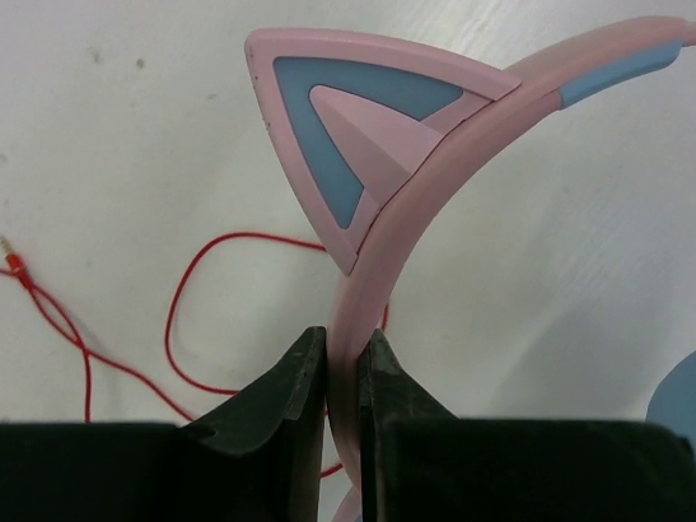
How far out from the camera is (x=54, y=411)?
0.338m

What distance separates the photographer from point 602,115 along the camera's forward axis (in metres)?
0.298

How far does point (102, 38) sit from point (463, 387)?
1.024 feet

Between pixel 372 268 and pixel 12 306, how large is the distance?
0.315 m

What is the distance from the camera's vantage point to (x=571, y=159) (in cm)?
30.1

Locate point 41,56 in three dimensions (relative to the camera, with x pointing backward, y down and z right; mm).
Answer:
(-310, -124, -186)

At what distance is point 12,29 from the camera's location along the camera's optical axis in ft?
1.013

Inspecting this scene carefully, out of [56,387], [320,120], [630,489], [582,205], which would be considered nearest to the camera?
[630,489]

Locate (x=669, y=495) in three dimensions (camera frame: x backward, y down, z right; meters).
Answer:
(-0.030, 0.015, 0.021)

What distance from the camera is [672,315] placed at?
1.016 ft

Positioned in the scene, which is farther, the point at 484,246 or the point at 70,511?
the point at 484,246

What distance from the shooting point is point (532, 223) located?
307 mm

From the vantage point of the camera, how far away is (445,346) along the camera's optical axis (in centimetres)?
32.0

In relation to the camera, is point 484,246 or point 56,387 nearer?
point 484,246

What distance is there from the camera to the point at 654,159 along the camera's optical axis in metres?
0.299

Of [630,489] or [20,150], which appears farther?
[20,150]

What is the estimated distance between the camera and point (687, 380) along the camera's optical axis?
0.160 metres

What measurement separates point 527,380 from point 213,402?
0.210m

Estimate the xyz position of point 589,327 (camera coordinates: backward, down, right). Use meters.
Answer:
(-0.313, 0.043, 0.156)

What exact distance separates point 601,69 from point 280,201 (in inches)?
9.11

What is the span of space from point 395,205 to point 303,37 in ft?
0.127

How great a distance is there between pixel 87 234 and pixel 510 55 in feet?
0.935

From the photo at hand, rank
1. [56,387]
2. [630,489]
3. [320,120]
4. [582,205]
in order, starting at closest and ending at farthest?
[630,489], [320,120], [582,205], [56,387]
